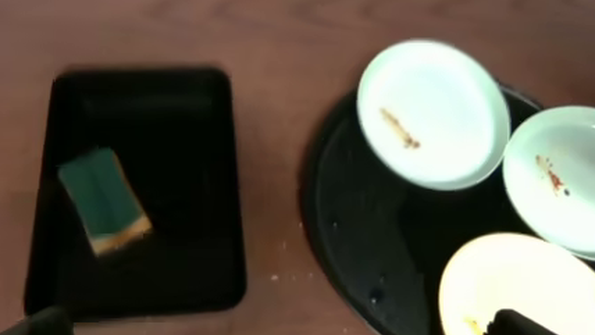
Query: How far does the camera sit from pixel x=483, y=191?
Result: 0.520 m.
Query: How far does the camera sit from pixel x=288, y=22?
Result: 0.601 m.
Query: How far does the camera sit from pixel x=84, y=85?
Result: 0.483 m.
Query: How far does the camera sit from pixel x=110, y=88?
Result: 0.492 m.
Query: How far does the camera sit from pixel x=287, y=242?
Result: 0.463 m.
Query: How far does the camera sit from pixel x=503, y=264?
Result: 0.473 m.
